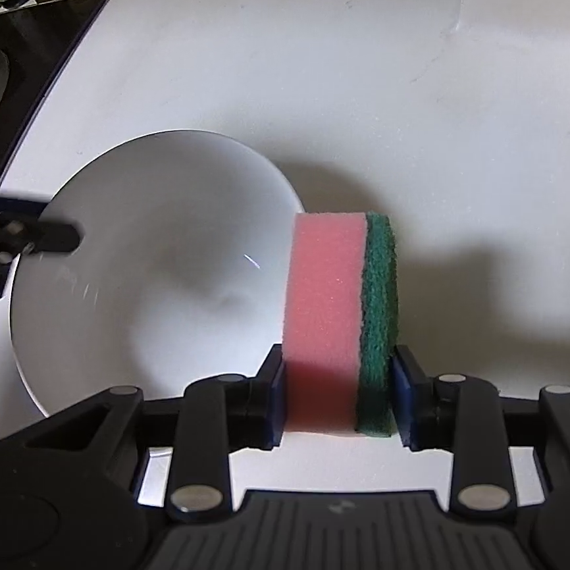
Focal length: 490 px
What's the actual width across the sponge seen at (341, 296) (centimetres)? Just the number. 3
Depth-wise, which is further back, the white bowl or the sponge seen at (341, 296)? white bowl
Determine the length of the sponge seen at (341, 296). Use centimetres. Just the number. 6
